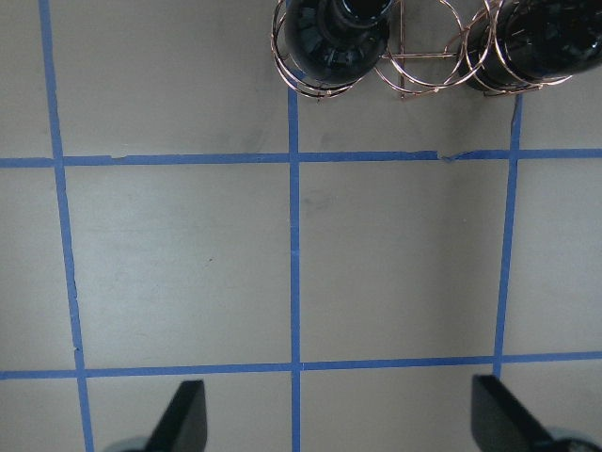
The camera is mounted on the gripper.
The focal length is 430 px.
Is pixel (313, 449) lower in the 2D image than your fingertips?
yes
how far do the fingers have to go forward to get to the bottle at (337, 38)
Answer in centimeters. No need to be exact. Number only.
12
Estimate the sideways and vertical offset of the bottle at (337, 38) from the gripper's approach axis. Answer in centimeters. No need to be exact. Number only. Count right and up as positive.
[1, 16]
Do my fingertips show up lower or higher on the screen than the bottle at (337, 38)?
lower
